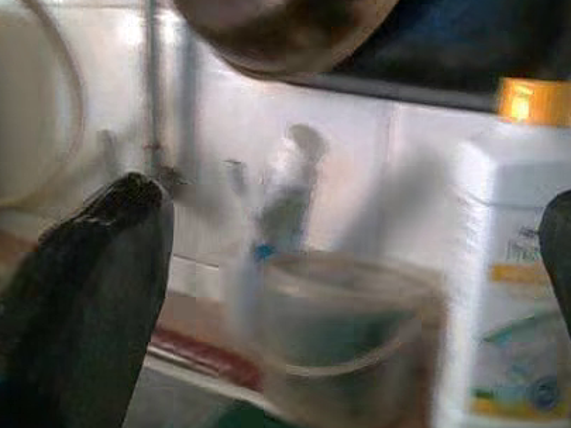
[INFO] farther from camera (the spot at (447, 148) vs the spot at (467, 41)): The spot at (447, 148).
[INFO] viewer distance to the spot at (488, 0): 12.4 inches.
[INFO] real distance the spot at (447, 148) to the spot at (426, 287): 4.0 inches.
[INFO] distance from the spot at (488, 0) to the spot at (408, 224): 6.8 inches.
